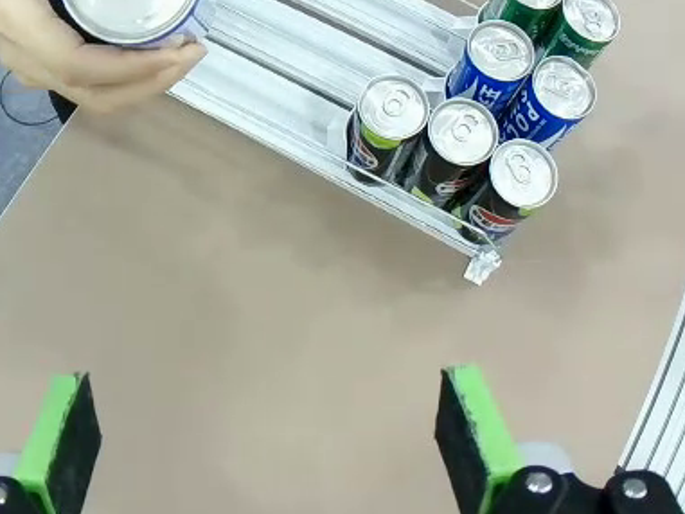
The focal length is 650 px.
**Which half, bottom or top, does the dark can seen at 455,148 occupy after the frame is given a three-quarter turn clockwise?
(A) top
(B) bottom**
(A) top

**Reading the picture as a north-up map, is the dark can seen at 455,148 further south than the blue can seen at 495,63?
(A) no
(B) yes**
(B) yes

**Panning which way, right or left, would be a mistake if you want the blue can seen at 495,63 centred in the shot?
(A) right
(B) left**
(B) left

